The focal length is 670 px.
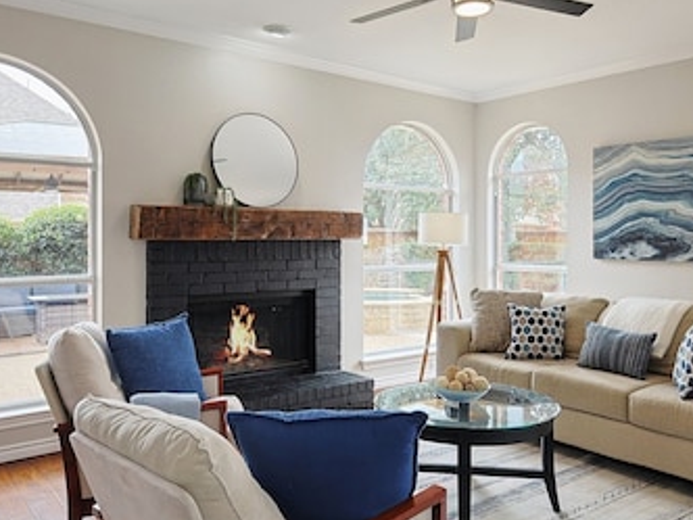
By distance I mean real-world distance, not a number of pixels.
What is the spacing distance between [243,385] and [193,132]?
5.84 feet

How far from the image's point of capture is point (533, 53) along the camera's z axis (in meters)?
4.93

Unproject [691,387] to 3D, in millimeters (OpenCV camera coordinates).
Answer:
(1797, 658, 3474)

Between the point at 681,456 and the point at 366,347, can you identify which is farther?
the point at 366,347

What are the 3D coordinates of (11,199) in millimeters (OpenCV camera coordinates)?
(-2003, -367, 4041)

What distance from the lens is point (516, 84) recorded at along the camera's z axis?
5896mm

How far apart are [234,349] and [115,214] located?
131cm

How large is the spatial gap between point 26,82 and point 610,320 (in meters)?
3.93

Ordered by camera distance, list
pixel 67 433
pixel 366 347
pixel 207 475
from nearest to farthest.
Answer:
pixel 207 475, pixel 67 433, pixel 366 347

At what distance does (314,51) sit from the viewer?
4950 mm

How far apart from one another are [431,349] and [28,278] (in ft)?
11.2

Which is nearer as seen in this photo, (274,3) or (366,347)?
(274,3)

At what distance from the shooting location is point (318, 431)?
1638mm

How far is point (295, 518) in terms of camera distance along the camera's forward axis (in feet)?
5.52

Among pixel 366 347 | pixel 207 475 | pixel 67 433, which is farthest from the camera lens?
pixel 366 347

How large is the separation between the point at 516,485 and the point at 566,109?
132 inches

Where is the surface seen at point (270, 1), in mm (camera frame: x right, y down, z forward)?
(-450, -1532, 3908)

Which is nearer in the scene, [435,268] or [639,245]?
[639,245]

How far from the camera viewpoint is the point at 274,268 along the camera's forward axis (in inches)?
196

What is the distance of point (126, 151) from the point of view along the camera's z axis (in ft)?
14.2

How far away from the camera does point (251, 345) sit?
198 inches

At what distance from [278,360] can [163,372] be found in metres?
2.18

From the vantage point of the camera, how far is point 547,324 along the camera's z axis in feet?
14.7
